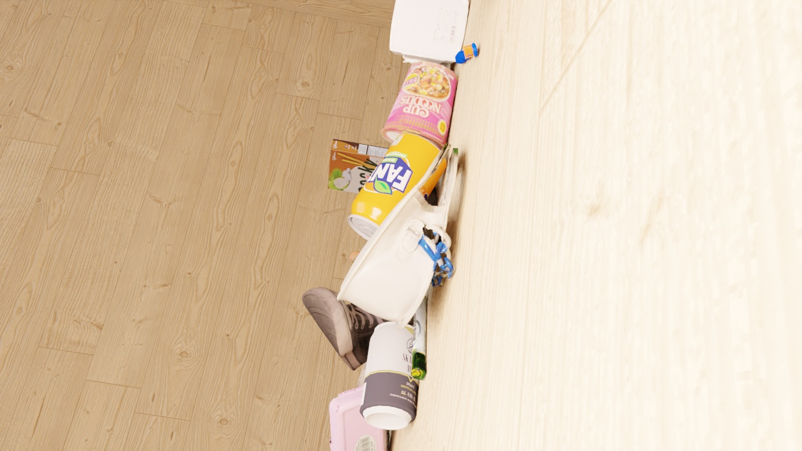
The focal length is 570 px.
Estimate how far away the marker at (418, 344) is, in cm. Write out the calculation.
Edges: (421, 302), (421, 380)
Physical size across the view ≈ 9.3 cm
Apparent size = 380 − 302 = 78 px
Distance = focal length × physical size ÷ apparent size = 570 × 9.3 ÷ 78 = 68.0 cm
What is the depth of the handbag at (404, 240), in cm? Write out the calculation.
Edges: (456, 149), (339, 300)
Physical size across the view ≈ 20.6 cm
Apparent size = √((456 − 339)² + (300 − 149)²) = 191 px
Distance = focal length × physical size ÷ apparent size = 570 × 20.6 ÷ 191 = 61.5 cm
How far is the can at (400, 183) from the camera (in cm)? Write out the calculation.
Edges: (431, 141), (363, 237)
Physical size across the view ≈ 15.5 cm
Apparent size = √((431 − 363)² + (237 − 141)²) = 118 px
Distance = focal length × physical size ÷ apparent size = 570 × 15.5 ÷ 118 = 74.9 cm
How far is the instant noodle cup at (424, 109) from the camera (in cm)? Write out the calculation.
Edges: (427, 61), (414, 133)
Physical size across the view ≈ 10.4 cm
Apparent size = √((427 − 414)² + (133 − 61)²) = 73 px
Distance = focal length × physical size ÷ apparent size = 570 × 10.4 ÷ 73 = 81.2 cm
